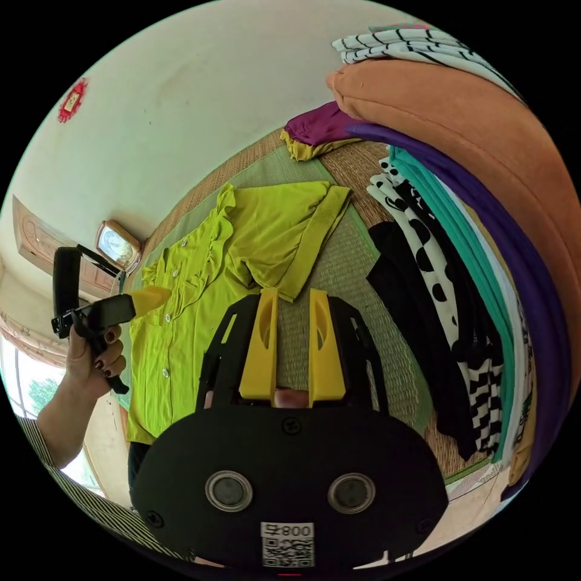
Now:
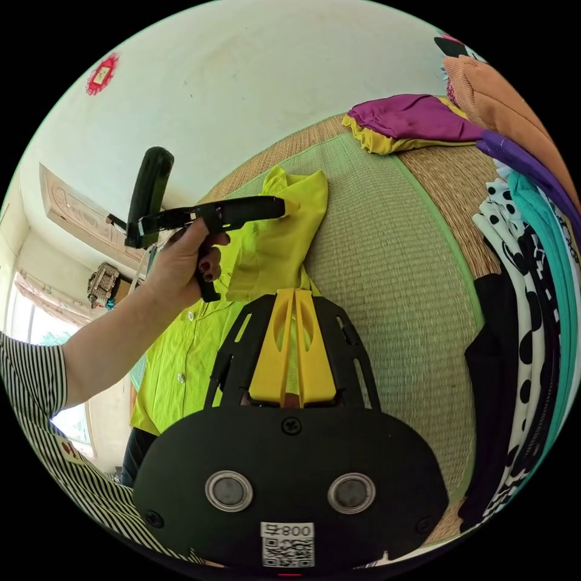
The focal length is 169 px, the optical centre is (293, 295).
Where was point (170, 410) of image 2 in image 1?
[160, 408]
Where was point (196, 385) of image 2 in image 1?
[179, 373]
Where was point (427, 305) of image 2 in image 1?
[334, 257]
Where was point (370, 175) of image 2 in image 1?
[296, 179]
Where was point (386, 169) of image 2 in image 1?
[308, 172]
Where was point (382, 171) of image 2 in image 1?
[305, 174]
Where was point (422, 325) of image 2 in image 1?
[332, 270]
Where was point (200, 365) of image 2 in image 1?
[180, 354]
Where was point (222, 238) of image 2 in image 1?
moved
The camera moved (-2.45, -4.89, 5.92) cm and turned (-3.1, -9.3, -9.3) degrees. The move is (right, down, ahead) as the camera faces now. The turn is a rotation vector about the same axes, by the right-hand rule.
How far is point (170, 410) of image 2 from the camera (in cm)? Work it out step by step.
Same point in image 1: (160, 408)
Lens distortion: too large to triangulate
Depth by eye: about 23.5 cm
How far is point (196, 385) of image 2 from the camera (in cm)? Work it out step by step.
Same point in image 1: (179, 373)
Lens distortion: too large to triangulate
Depth by eye: about 21.7 cm
